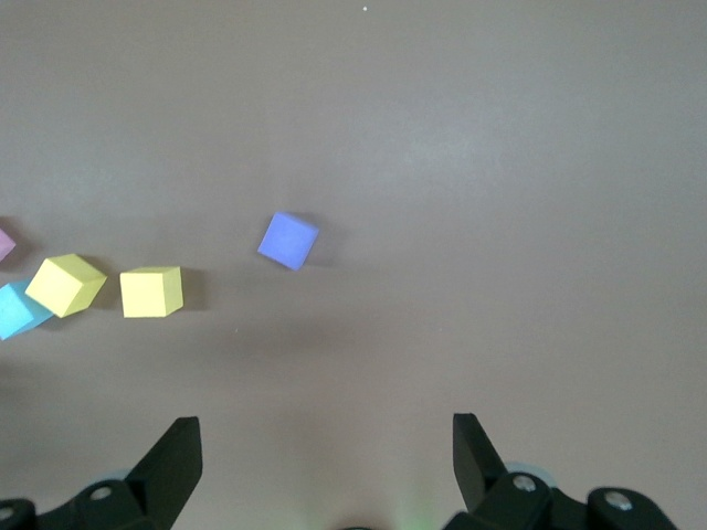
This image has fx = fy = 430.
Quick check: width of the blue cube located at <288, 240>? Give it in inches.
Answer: 2.4 inches
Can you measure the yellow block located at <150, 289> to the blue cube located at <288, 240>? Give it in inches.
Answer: 8.1 inches
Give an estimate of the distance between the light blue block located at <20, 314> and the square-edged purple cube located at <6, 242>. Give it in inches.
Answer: 4.8 inches
